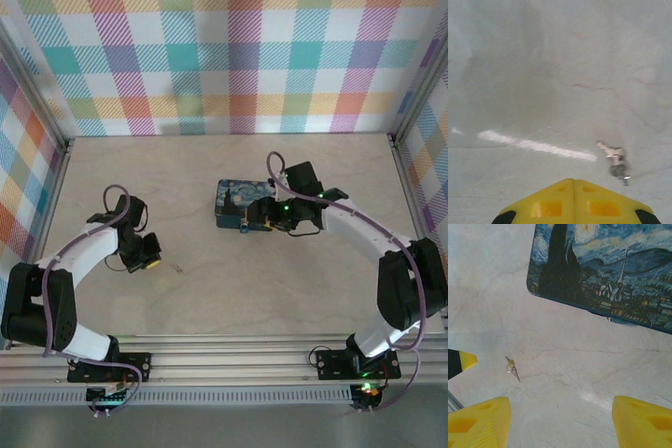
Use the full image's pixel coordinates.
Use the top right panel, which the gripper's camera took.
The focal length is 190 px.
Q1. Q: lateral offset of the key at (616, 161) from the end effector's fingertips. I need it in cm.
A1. 3.4 cm to the right to line up with the key at (616, 161).

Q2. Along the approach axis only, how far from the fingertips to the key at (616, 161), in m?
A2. Approx. 0.053 m.

